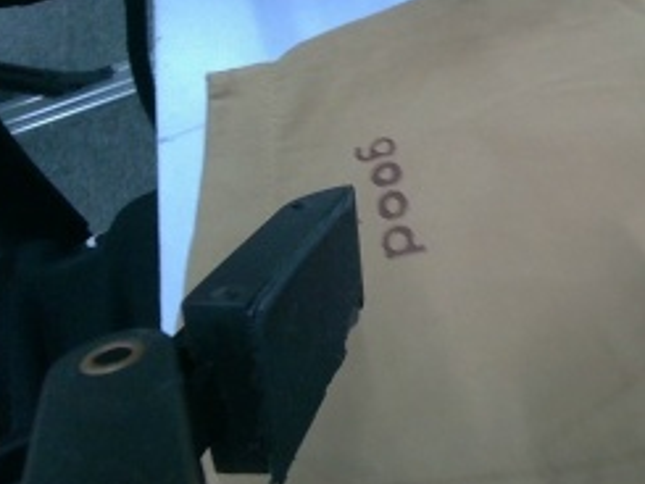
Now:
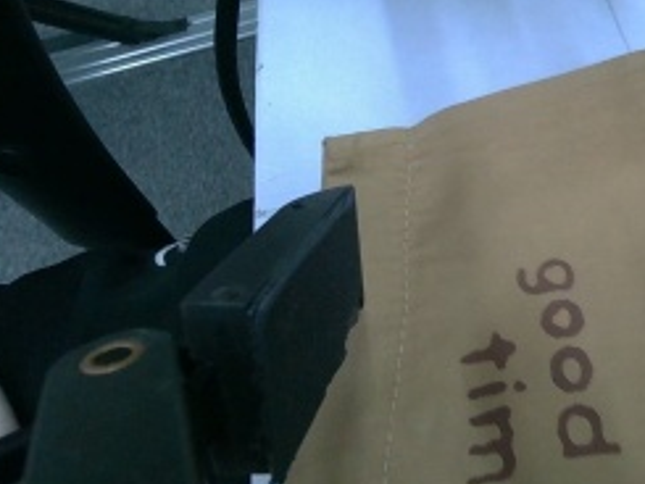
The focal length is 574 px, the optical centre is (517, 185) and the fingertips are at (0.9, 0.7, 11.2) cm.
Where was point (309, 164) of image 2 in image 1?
[199, 102]
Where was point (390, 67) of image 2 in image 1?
[256, 21]
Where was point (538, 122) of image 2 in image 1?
[366, 44]
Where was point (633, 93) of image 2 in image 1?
[437, 18]
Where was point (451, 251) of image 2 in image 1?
[308, 143]
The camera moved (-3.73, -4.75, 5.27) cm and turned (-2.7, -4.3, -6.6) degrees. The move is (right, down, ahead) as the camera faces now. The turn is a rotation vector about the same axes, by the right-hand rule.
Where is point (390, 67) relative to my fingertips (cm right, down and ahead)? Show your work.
In image 1: (256, 21)
Lens distortion: small
Corrected for the turn = (256, 21) rotated by (2.7, 4.3, 6.6) degrees = (324, -30)
Parallax in y = -30 - 67 = -97 px
Pixels from centre = -30 - 185 = -215 px
Depth = (focal length * move down - pixels from centre * move ahead) / parallax = (574 * (-4.75) - (-215) * 5.27) / (-97) = (-2726.5 - (-1133.05)) / (-97) = -1593.45 / (-97) = 16.4 cm
Right of the camera = (x - centre x) * depth / focal length = (390 - 517) * 16.4 / 574 = -3.6 cm
Down from the camera = (y - centre y) * depth / focal length = (67 - 185) * 16.4 / 574 = -3.4 cm
From the fingertips = (right, down, depth) - fingertips = (-3.6, -3.4, 16.4) - (0.9, 0.7, 11.2) = (-4.5, -4.1, 5.2) cm
Is that point where the fingertips would close? no
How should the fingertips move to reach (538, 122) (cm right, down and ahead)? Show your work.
In image 1: (366, 44)
Lens distortion: small
Corrected for the turn = (366, 44) rotated by (2.7, 4.3, 6.6) degrees = (428, 3)
Parallax in y = 3 - 122 = -119 px
Pixels from centre = 3 - 185 = -182 px
Depth = (focal length * move down - pixels from centre * move ahead) / parallax = (574 * (-4.75) - (-182) * 5.27) / (-119) = (-2726.5 - (-959.14)) / (-119) = -1767.36 / (-119) = 14.9 cm
Right of the camera = (x - centre x) * depth / focal length = (538 - 517) * 14.9 / 574 = 0.5 cm
Down from the camera = (y - centre y) * depth / focal length = (122 - 185) * 14.9 / 574 = -1.6 cm
From the fingertips = (right, down, depth) - fingertips = (0.5, -1.6, 14.9) - (0.9, 0.7, 11.2) = (-0.4, -2.3, 3.7) cm
Is that point where the fingertips would close? no
